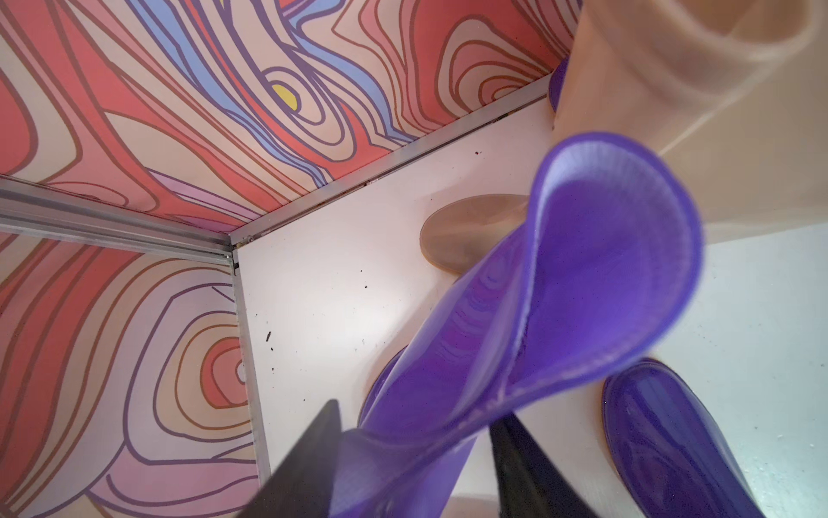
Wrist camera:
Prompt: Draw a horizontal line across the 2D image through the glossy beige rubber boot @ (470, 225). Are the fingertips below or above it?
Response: below

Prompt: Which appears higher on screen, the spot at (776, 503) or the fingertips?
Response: the fingertips

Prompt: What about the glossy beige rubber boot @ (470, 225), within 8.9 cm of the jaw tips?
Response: no

